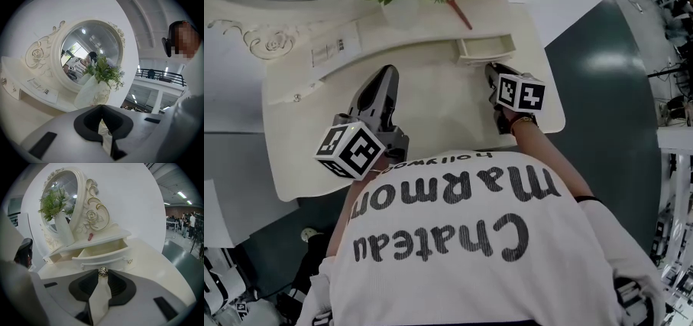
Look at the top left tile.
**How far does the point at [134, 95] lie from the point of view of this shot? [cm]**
393 cm

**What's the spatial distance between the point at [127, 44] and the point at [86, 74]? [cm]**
67 cm

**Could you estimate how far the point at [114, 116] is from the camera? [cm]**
6 cm

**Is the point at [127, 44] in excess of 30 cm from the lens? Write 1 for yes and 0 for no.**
1

